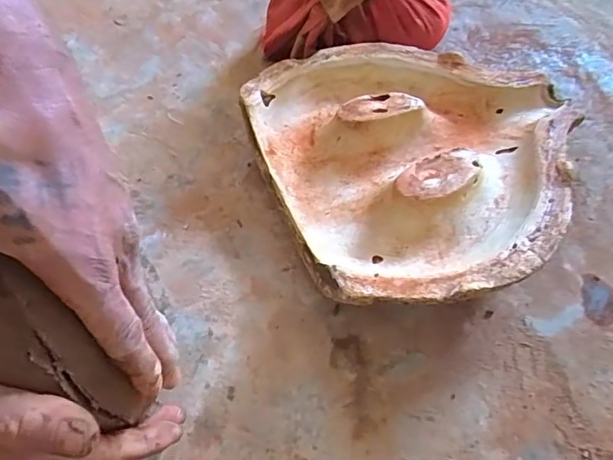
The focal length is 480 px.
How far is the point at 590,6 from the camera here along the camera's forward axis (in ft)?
1.809

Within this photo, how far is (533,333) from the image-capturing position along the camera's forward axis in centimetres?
35.0

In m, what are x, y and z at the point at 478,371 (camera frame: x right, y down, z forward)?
(0.121, 0.100, 0.338)

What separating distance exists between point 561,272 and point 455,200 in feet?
0.352

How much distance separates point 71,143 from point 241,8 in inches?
18.97

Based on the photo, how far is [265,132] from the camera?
1.403 ft

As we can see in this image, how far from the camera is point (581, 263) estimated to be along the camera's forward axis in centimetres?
37.7

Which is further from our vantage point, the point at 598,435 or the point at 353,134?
the point at 353,134

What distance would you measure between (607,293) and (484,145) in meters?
0.152

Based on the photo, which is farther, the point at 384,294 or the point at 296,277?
the point at 296,277

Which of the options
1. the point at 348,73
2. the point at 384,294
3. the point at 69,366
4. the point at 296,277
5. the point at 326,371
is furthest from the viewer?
the point at 348,73

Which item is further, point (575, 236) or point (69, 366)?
point (575, 236)

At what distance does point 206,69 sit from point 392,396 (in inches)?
15.68

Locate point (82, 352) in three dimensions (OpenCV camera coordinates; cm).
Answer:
(-10.4, 5.7, 22.2)

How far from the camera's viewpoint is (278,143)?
1.402ft

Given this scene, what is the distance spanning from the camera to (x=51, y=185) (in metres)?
0.189

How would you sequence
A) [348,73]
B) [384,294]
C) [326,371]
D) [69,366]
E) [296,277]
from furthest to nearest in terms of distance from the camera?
[348,73] > [296,277] > [326,371] > [384,294] > [69,366]

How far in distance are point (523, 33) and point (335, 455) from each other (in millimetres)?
479

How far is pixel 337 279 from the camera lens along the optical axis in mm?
308

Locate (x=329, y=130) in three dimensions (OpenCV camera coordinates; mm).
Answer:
(21, -89, 425)

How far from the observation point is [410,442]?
1.036 feet

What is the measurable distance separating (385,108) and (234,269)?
0.617 ft

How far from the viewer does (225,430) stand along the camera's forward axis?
1.069 ft
